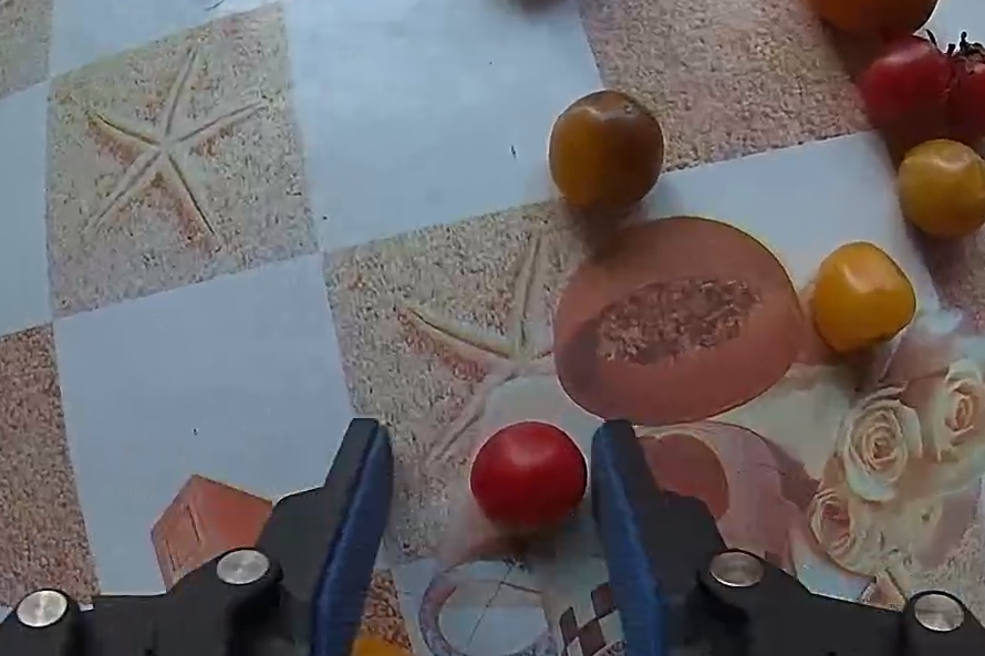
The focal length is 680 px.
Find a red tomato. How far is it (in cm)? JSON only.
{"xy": [527, 472], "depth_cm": 11.3}
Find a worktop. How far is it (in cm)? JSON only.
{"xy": [375, 83], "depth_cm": 14.3}
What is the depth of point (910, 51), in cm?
12.8
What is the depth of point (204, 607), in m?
0.07
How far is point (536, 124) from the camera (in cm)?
14.1
